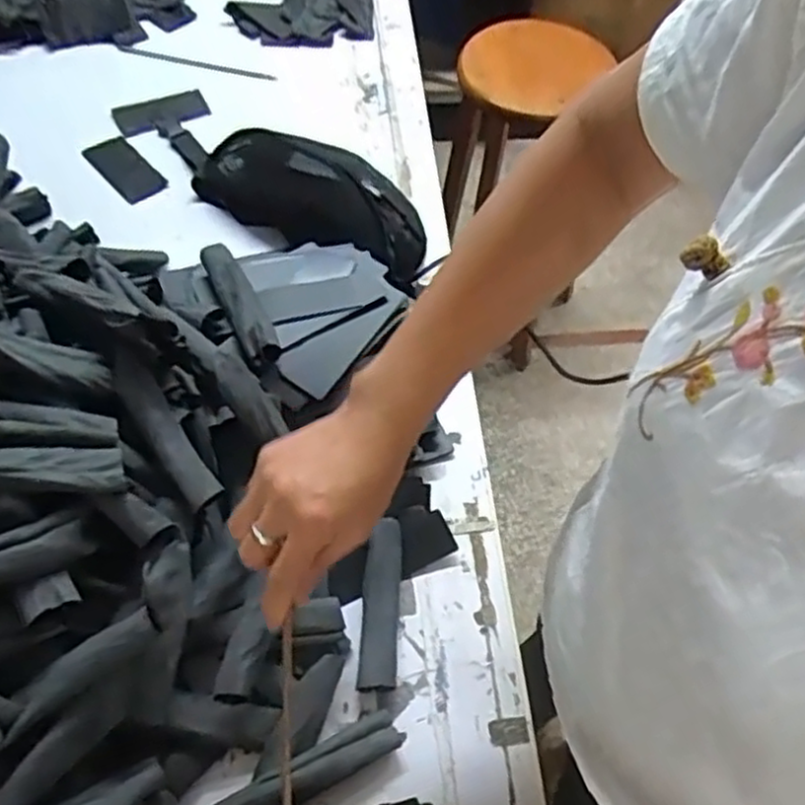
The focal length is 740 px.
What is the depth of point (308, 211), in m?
0.819
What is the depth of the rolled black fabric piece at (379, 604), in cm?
65.6
